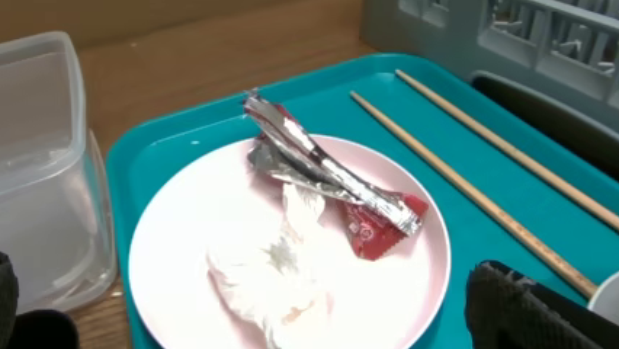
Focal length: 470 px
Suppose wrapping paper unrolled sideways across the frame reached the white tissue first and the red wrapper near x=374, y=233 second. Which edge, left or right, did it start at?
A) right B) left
B
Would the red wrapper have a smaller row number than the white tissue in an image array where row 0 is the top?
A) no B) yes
B
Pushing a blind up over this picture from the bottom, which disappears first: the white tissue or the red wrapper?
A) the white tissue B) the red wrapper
A
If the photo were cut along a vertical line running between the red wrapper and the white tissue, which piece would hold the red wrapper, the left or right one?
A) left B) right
B
